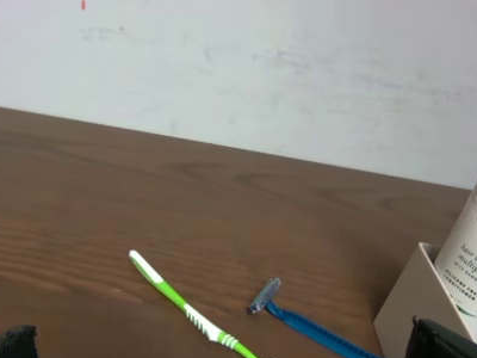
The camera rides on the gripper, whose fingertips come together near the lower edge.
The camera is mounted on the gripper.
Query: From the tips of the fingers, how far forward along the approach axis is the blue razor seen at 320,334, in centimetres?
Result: The forward offset of the blue razor seen at 320,334 from the gripper's fingertips along the approach axis is 16.8 cm.
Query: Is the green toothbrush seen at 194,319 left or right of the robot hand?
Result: Relative to the end effector, the green toothbrush seen at 194,319 falls on the left.
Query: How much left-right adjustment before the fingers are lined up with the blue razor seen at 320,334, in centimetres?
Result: Centering the tool tip on the blue razor seen at 320,334 calls for a sideways translation of 8.6 cm right.
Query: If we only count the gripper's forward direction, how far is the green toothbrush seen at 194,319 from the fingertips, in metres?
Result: The along-axis distance from the fingertips to the green toothbrush seen at 194,319 works out to 0.165 m.
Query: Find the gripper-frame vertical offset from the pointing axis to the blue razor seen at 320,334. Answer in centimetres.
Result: For the arm to point straight at the blue razor seen at 320,334, its up/down shift in the gripper's frame is 16.3 cm down.
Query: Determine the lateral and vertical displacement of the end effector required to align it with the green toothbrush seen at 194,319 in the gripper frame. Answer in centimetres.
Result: To line the gripper up with the green toothbrush seen at 194,319 in its own frame, it should move 1.6 cm left and 14.3 cm down.
